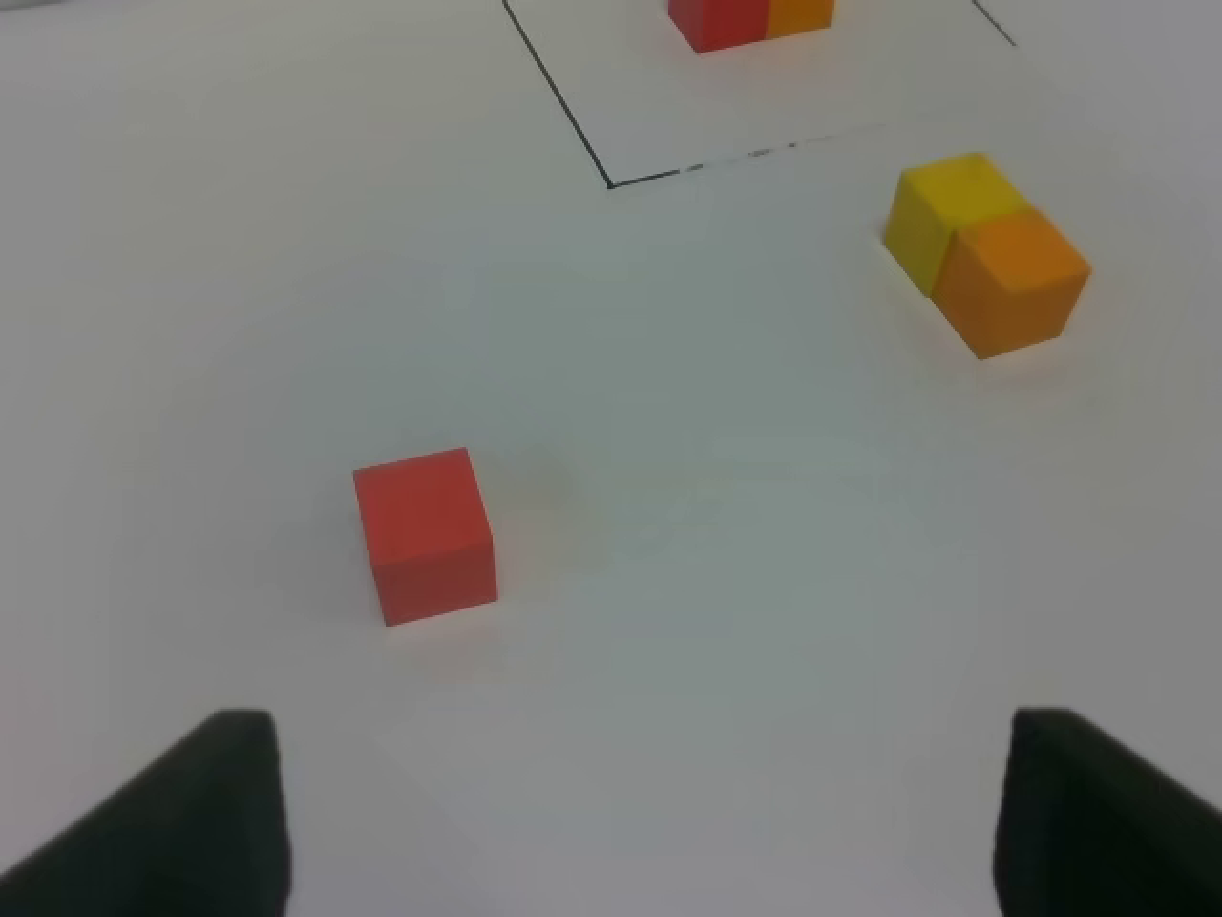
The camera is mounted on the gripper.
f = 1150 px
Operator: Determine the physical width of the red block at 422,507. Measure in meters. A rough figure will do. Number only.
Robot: 0.04
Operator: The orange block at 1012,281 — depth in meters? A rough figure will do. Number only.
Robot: 0.46
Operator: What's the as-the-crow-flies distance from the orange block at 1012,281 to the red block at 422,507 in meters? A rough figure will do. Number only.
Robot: 0.25
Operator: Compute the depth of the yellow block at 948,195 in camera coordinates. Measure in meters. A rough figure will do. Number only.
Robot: 0.48
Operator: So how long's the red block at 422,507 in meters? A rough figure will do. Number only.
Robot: 0.06
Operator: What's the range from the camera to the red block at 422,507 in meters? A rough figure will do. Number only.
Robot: 0.39
